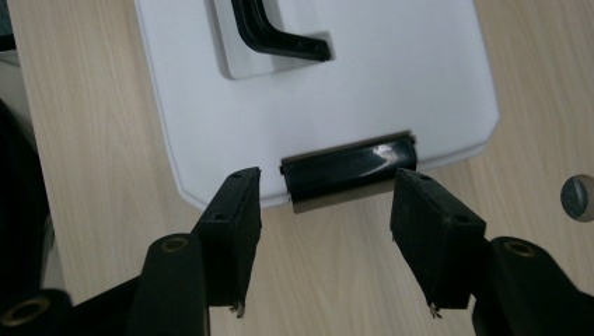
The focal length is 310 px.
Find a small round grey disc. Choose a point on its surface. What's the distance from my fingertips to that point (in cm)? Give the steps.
Where the fingertips would meet: at (320, 185), depth ≈ 11.2 cm
Small round grey disc: at (577, 198), depth ≈ 31.8 cm
Forward = object depth − fingertip depth = 31.8 − 11.2 = 20.6 cm
Right of the fingertips ≈ 28.7 cm
Down from the fingertips ≈ 2.5 cm
Straight-line distance = √(forward² + right² + down²) = √(20.6² + 28.7² + 2.5²) = 35.4 cm
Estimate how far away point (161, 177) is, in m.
0.289
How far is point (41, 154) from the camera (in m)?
0.283
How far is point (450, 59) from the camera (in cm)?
16.1
